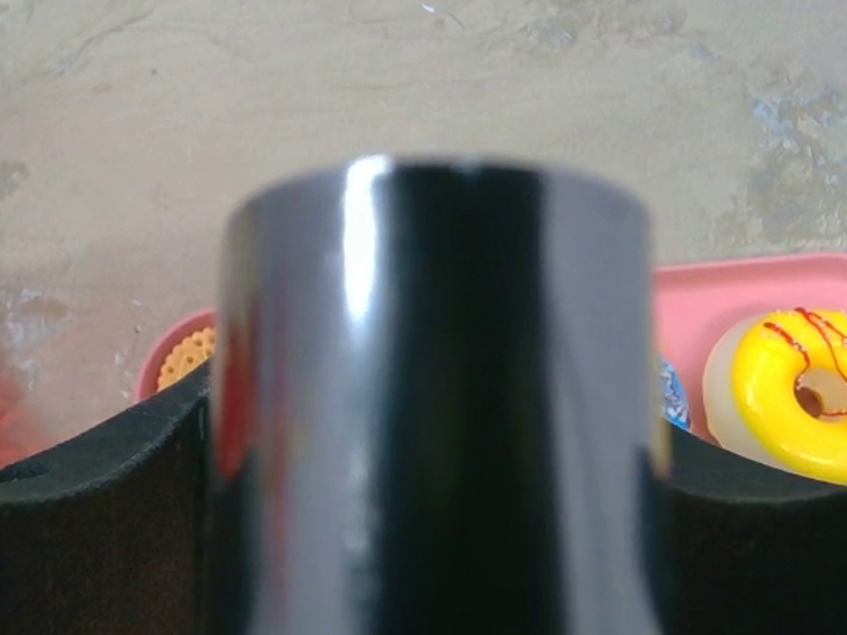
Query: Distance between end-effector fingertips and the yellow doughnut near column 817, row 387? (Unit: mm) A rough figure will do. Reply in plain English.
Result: The distance from the fingertips to the yellow doughnut near column 817, row 387 is 170 mm.
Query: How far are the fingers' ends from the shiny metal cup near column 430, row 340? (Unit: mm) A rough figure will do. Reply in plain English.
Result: The gap from the gripper tips to the shiny metal cup near column 430, row 340 is around 67 mm.
